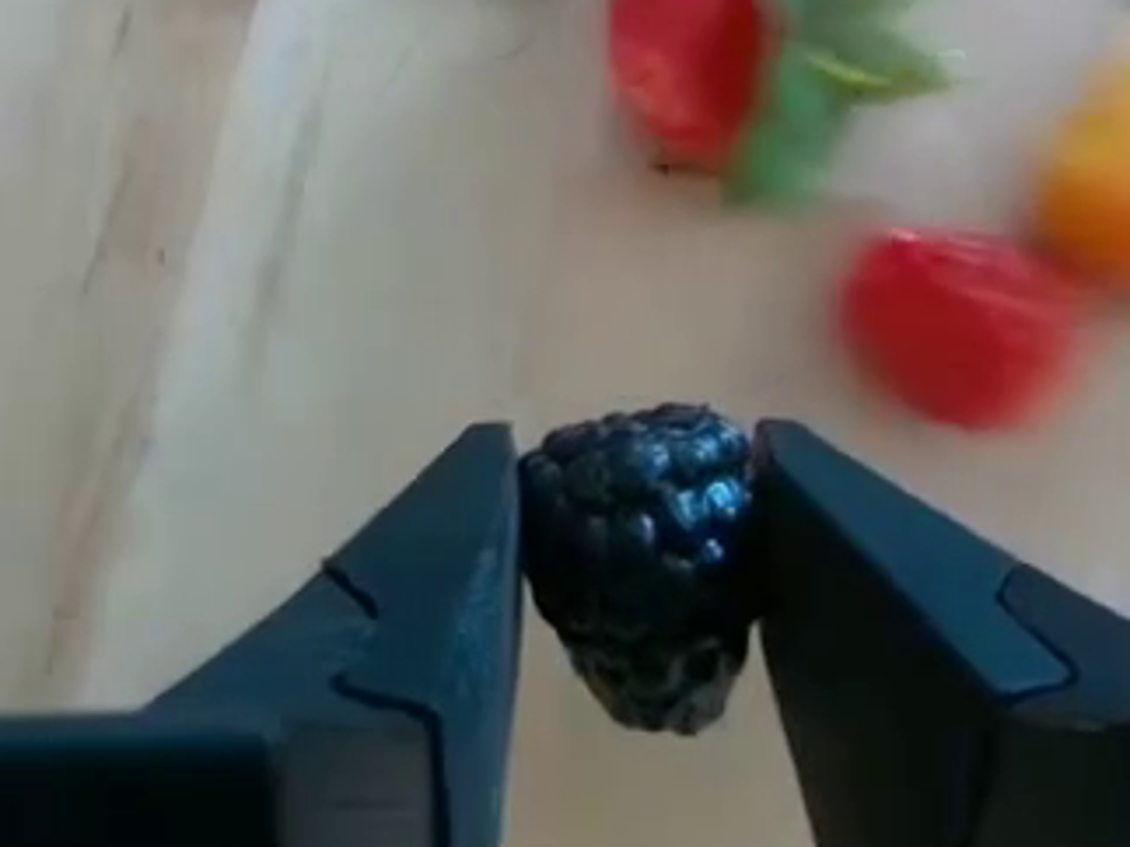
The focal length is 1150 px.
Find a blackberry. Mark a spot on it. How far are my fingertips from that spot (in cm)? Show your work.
Where the fingertips would meet: at (659, 484), depth ≈ 10.9 cm
Blackberry: at (634, 558), depth ≈ 9.0 cm
Forward = object depth - fingertip depth = 9.0 - 10.9 = -1.9 cm
Right of the fingertips ≈ -0.4 cm
Down from the fingertips ≈ 0.3 cm
Straight-line distance = √(forward² + right² + down²) = √((-1.9)² + (-0.4)² + 0.3²) = 2.0 cm
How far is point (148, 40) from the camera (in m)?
0.154
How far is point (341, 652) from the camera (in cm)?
6.5
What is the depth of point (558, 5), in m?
0.154
